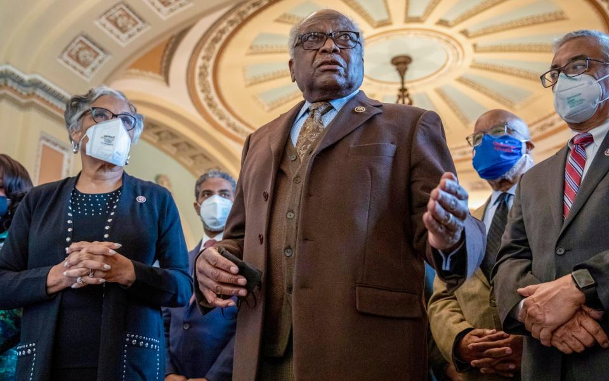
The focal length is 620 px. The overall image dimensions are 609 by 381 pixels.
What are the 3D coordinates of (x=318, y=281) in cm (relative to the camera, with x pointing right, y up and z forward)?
(4, -24, 166)

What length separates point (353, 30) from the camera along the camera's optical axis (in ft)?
6.92

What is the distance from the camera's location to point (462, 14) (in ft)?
28.3

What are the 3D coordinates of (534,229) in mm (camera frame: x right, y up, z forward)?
(815, -138, 2201)

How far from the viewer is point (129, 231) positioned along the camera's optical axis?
2414mm

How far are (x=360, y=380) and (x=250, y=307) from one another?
0.42m

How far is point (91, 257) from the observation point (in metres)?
2.16

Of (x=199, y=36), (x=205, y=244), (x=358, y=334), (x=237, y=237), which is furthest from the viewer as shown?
(x=199, y=36)

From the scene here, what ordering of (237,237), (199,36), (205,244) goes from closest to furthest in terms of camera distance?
(237,237) < (205,244) < (199,36)

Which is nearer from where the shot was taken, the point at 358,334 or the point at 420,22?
the point at 358,334

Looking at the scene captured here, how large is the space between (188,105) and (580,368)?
9.14 meters

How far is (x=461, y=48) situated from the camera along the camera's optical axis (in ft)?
30.9

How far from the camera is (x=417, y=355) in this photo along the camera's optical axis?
5.30 ft

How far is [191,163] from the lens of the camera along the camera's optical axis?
460 inches

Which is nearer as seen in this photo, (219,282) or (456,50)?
(219,282)

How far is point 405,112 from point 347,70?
26 cm

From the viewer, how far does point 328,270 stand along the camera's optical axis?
1.66 meters

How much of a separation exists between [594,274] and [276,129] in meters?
1.07

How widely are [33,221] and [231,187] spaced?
191 centimetres

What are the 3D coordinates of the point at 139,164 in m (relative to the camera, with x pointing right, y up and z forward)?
(-3.04, 0.47, 11.48)

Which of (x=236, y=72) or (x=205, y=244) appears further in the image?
(x=236, y=72)

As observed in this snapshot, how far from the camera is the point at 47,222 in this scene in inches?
95.3

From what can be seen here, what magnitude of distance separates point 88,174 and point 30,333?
2.24ft
